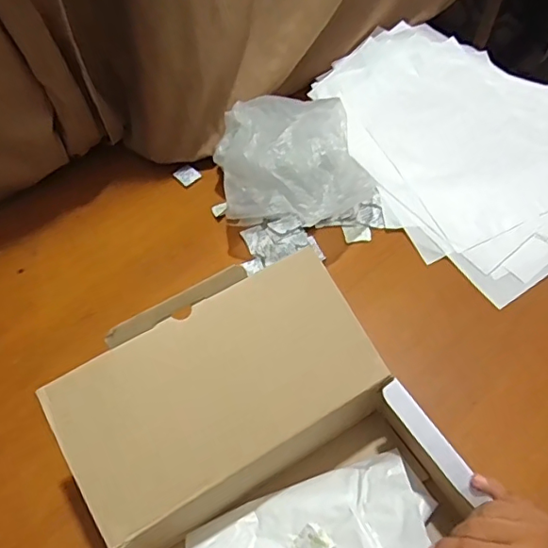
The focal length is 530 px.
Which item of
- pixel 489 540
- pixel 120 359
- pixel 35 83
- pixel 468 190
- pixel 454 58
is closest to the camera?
pixel 489 540

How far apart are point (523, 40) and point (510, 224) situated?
1.194 metres

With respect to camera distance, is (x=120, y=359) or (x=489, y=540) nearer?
(x=489, y=540)

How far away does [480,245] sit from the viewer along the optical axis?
2.173ft

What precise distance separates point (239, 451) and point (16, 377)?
0.294 m

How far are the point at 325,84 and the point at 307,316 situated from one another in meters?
0.438

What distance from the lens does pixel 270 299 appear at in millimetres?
494

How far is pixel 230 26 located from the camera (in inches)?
25.64

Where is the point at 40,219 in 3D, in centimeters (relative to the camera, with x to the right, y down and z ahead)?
(-32.3, -7.6, 73.4)

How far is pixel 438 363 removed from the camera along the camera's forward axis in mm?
622

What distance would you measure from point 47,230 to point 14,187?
0.225 feet

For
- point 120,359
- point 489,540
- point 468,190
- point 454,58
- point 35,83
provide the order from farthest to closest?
1. point 454,58
2. point 468,190
3. point 35,83
4. point 120,359
5. point 489,540

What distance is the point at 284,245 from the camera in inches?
26.57

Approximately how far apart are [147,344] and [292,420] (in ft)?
0.484

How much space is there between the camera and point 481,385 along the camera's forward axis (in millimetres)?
600

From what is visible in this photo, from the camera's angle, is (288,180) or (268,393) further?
(288,180)

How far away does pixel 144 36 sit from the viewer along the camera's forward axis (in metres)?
0.590

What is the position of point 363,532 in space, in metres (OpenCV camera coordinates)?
(0.078, 0.225, 0.462)

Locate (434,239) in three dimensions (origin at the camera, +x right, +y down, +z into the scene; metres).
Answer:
(0.203, -0.044, 0.672)

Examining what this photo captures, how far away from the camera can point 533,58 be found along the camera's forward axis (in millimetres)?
1630

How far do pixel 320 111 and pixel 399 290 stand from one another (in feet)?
0.777

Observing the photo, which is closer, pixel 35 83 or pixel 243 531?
pixel 243 531

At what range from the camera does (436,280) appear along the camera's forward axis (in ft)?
2.146
